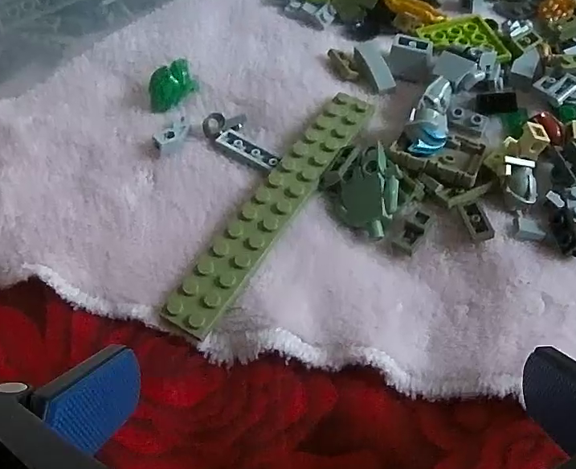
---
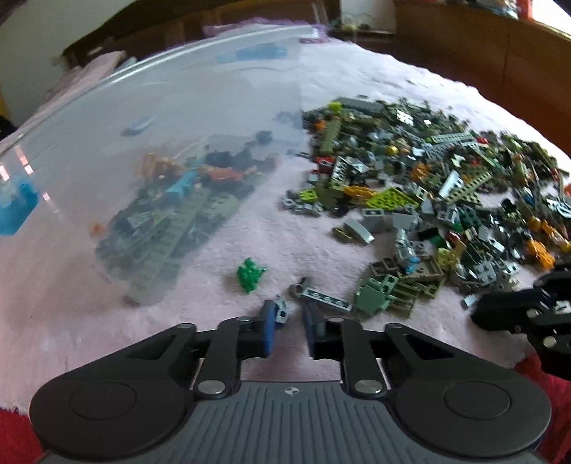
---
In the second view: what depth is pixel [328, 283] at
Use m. 0.173 metres
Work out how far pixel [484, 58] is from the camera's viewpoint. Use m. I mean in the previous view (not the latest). 0.225 metres
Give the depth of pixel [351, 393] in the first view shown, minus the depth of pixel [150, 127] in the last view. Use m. 0.051 metres
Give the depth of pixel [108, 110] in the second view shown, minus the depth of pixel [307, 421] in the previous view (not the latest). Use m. -0.076 metres
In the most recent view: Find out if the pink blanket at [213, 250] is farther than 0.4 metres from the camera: nope
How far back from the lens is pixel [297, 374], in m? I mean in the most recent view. 0.134 metres
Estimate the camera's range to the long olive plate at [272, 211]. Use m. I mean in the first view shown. 0.199 metres
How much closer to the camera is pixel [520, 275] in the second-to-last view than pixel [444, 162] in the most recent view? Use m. 0.065 metres
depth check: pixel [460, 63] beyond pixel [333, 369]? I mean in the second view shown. yep
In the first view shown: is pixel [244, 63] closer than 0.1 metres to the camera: nope
